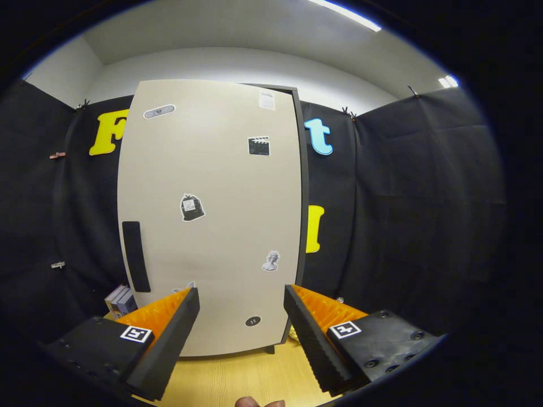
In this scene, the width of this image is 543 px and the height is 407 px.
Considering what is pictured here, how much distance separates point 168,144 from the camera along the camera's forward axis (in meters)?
0.235

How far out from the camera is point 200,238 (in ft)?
0.859

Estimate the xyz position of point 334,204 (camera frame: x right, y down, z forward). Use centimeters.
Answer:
(38.2, 0.7, 107.5)

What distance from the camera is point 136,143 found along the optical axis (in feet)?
0.685

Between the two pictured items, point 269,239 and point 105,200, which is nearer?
point 269,239

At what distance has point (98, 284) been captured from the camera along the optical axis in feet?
1.858

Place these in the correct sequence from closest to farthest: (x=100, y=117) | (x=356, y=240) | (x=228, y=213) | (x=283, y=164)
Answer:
(x=228, y=213) < (x=283, y=164) < (x=100, y=117) < (x=356, y=240)

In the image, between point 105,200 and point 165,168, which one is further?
point 105,200

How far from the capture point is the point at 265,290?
316 millimetres

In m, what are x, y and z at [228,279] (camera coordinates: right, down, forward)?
(-0.068, 0.148, 0.283)

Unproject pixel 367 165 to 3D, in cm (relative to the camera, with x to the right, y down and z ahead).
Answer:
(61.3, -27.3, 103.2)

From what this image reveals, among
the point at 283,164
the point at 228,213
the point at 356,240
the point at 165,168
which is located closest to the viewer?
the point at 165,168

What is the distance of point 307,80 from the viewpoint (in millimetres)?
1019

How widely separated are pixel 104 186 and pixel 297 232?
0.923m

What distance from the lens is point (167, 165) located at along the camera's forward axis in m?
0.236

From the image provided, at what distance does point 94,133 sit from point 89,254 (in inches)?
30.35

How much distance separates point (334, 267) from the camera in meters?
1.109

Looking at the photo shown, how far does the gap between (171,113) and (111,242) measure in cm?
85.3

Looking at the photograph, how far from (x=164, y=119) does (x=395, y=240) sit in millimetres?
1088

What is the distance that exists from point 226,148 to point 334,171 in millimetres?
912

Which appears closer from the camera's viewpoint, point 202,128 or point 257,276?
point 202,128

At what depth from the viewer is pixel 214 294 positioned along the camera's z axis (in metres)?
0.270

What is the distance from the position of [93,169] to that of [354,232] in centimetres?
158.0
